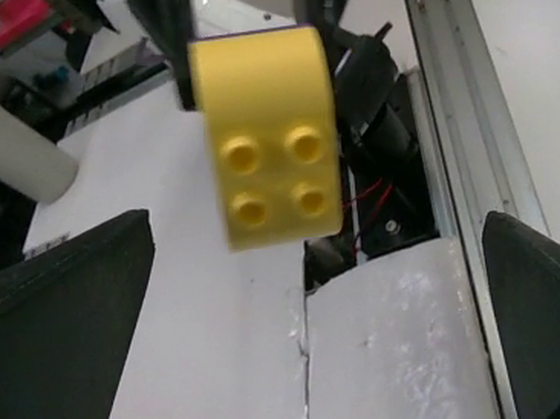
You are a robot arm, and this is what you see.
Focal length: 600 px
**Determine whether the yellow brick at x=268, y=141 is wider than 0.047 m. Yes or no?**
No

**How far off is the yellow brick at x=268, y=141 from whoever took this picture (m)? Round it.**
0.15

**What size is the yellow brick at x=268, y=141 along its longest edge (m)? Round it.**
0.05

